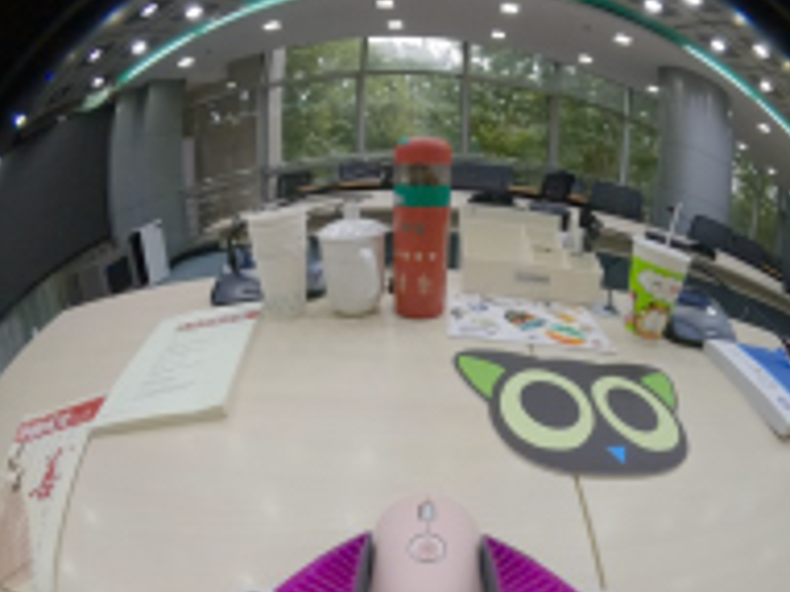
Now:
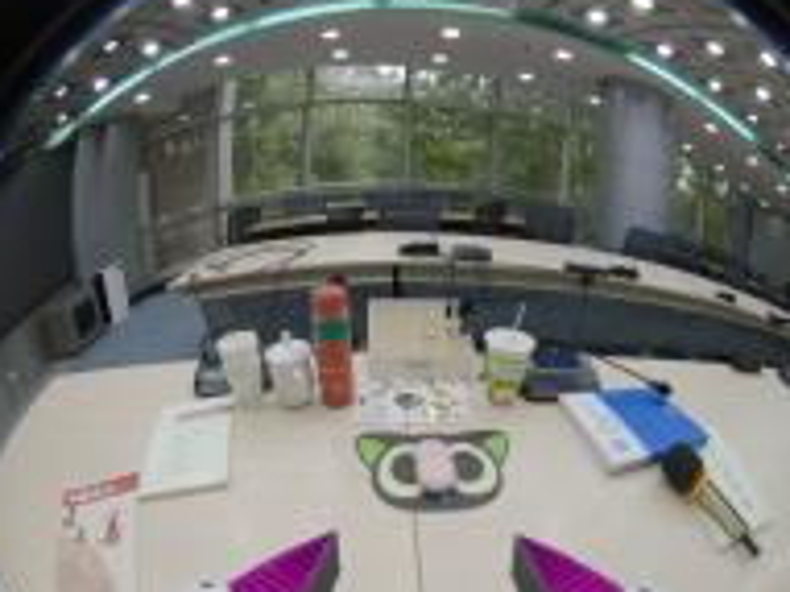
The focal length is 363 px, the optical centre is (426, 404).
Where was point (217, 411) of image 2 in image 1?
[234, 319]
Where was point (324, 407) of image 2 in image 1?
[399, 317]
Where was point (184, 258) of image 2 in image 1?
[229, 216]
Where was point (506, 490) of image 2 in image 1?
[692, 448]
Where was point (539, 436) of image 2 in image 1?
[701, 383]
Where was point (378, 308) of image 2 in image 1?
[474, 213]
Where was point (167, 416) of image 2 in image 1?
[166, 326]
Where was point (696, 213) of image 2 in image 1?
[749, 217]
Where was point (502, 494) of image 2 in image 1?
[690, 454]
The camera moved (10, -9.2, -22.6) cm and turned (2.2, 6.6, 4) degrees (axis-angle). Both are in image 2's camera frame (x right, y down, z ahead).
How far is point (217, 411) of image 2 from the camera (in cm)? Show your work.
Same point in image 1: (234, 319)
Lens distortion: too large to triangulate
Depth by eye ~ 62.1 cm
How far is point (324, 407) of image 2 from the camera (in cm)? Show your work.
Same point in image 1: (399, 317)
Lens distortion: small
Corrected for the turn = (399, 317) rotated by (-2.2, -6.6, -4) degrees = (351, 334)
Disparity in y = 334 - 407 = -73 px
Pixels from centre = 334 - 404 = -70 px
Depth = (focal length * move down - pixels from centre * move ahead) / disparity = (363 * (-9.2) - (-70) * (-22.6)) / (-73) = (-3339.6 - 1582) / (-73) = -4921.6 / (-73) = 67.4 cm
